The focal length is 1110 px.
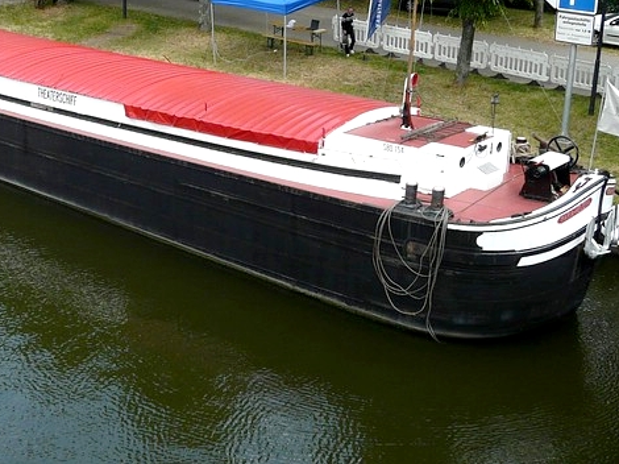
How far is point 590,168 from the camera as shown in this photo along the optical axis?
1055 inches

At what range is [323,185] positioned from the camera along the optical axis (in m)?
23.2

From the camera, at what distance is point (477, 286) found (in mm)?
21505

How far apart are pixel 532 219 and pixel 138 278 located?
882 centimetres

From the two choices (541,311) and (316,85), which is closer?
(541,311)

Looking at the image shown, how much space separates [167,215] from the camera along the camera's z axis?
25847 millimetres

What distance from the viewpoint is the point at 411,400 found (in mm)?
20544

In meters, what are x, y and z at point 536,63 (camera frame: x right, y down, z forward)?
(6.82, -5.07, 33.88)

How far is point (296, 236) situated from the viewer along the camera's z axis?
23.5 m

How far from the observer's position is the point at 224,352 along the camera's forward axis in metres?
21.8

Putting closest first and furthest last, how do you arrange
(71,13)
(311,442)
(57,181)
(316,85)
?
1. (311,442)
2. (57,181)
3. (316,85)
4. (71,13)

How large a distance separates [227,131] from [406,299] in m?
5.57

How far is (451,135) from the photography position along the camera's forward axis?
78.7 ft

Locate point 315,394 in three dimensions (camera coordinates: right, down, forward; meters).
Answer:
(0.10, 2.95, 20.49)

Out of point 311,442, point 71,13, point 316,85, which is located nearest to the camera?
point 311,442

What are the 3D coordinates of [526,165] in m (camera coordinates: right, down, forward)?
(4.37, -1.36, 22.84)

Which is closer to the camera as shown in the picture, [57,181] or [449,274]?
[449,274]

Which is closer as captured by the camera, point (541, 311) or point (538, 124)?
point (541, 311)

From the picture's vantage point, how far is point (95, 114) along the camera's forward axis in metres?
27.0

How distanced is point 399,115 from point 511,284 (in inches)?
215

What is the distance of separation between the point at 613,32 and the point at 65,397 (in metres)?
24.7

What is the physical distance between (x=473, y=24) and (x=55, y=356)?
18.0 m

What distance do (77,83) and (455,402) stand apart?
13151 mm
